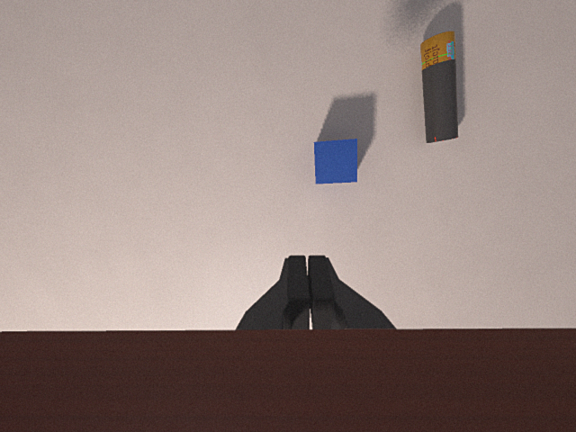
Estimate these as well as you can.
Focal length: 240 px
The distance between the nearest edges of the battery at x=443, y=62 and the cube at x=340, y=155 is 5.4 centimeters.
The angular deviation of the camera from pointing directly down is 18°.
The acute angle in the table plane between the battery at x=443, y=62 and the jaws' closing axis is 80°.
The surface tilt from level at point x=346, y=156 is 0°.
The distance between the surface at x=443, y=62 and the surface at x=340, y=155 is 9.0 centimeters.
